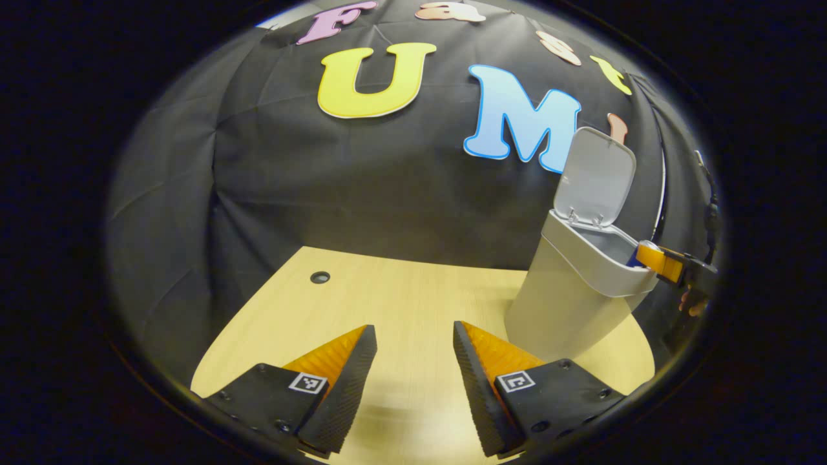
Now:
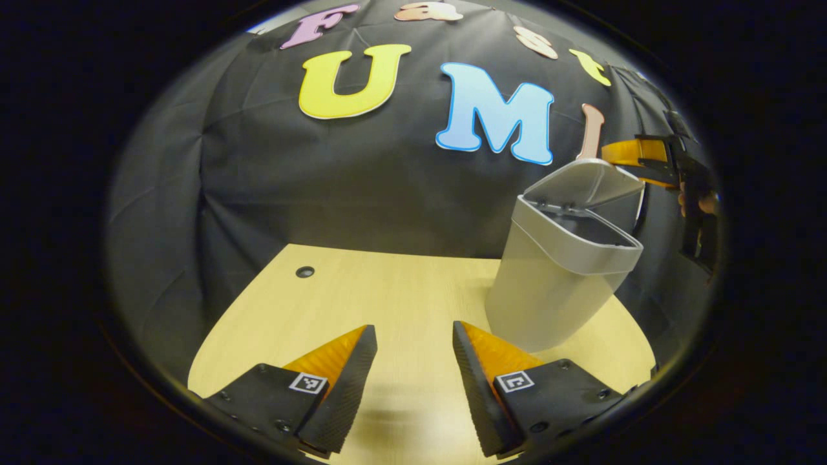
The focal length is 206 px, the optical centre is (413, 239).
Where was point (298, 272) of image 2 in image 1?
[313, 277]
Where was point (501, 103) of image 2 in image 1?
[530, 109]
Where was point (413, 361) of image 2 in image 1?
[429, 376]
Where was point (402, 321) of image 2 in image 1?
[420, 334]
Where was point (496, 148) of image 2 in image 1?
[524, 157]
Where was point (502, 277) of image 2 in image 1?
[526, 289]
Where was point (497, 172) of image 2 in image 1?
[524, 181]
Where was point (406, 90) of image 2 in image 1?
[432, 91]
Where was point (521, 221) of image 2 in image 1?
[548, 233]
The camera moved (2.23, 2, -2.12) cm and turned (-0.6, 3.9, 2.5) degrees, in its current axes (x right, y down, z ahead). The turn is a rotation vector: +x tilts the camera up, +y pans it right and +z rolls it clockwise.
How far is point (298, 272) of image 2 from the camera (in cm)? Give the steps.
Match in image 1: (313, 277)
Lens distortion: too large to triangulate
Estimated depth ≈ 51.8 cm
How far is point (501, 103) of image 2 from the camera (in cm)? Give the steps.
Match in image 1: (530, 109)
Lens distortion: too large to triangulate
Estimated depth ≈ 42.3 cm
